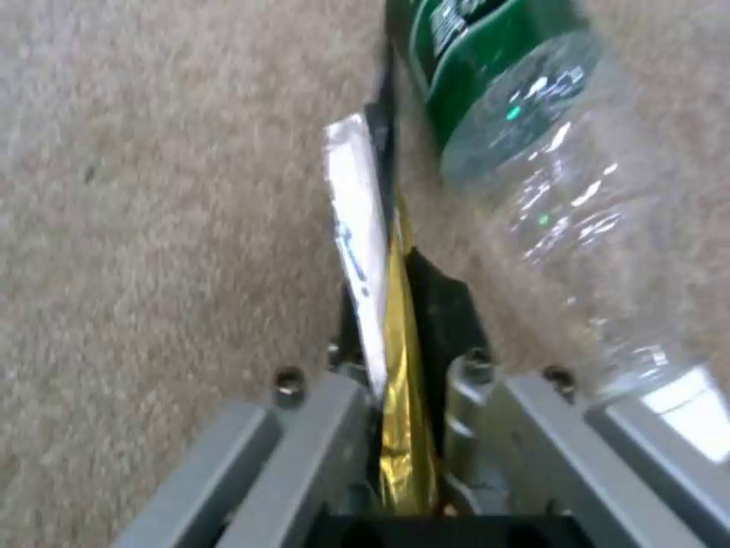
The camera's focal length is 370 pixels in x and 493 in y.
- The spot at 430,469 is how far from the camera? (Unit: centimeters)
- ~9.7 centimeters
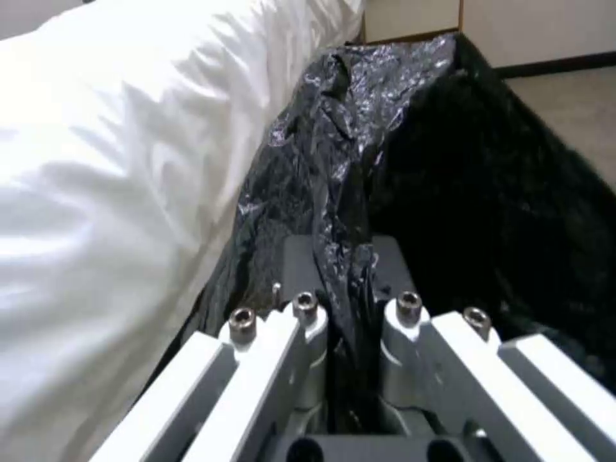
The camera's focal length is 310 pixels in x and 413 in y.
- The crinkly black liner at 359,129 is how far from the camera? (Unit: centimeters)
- ~13.7 centimeters
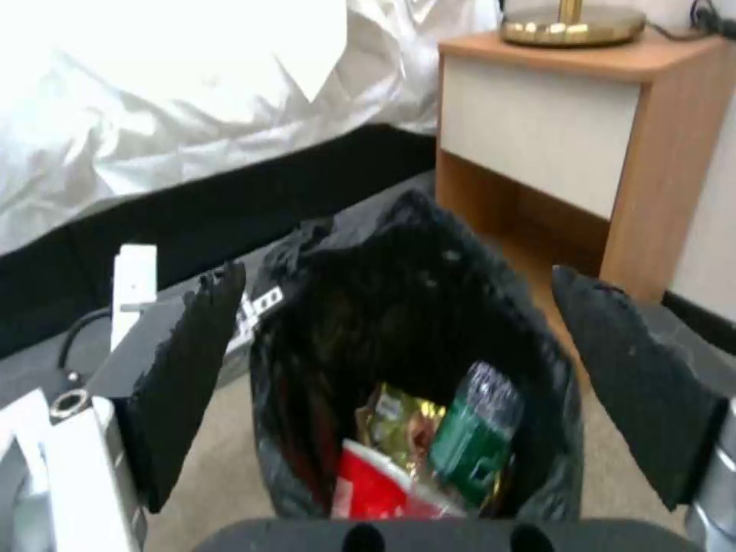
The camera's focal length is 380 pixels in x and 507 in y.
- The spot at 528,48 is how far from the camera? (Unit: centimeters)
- ~61.9 centimeters
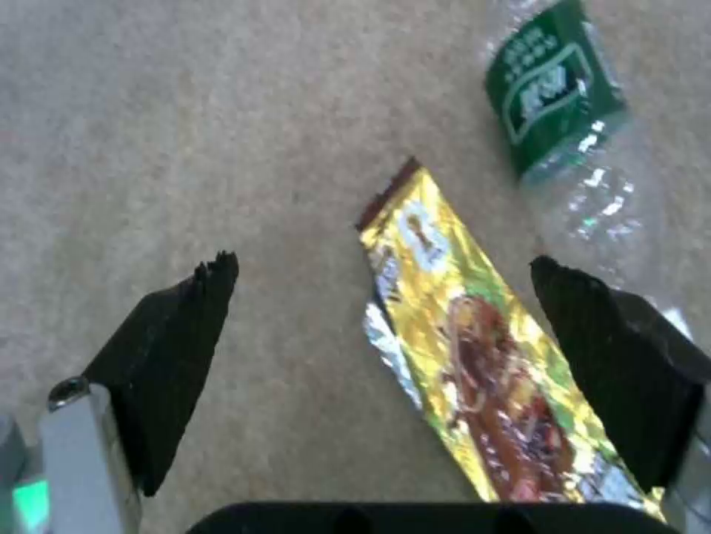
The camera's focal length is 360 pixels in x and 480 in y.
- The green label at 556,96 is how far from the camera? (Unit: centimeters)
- ~18.6 centimeters
